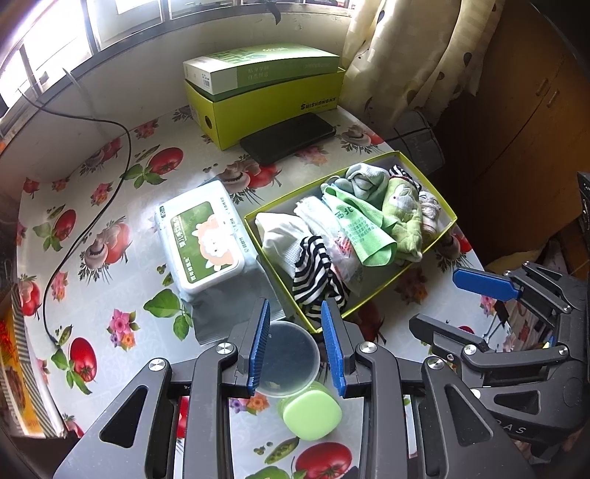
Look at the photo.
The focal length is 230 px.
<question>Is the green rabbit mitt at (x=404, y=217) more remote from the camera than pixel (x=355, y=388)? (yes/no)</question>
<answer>Yes</answer>
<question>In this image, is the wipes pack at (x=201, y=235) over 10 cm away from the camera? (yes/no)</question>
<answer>Yes</answer>
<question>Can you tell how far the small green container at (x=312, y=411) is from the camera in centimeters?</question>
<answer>15.9</answer>
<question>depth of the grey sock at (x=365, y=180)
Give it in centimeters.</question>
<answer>27.3</answer>
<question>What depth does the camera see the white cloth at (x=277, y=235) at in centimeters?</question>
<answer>22.8</answer>
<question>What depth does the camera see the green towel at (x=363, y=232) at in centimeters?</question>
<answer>22.2</answer>
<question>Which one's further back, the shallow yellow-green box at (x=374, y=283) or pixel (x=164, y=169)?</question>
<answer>pixel (x=164, y=169)</answer>
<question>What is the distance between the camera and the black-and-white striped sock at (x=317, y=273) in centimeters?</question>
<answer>22.4</answer>
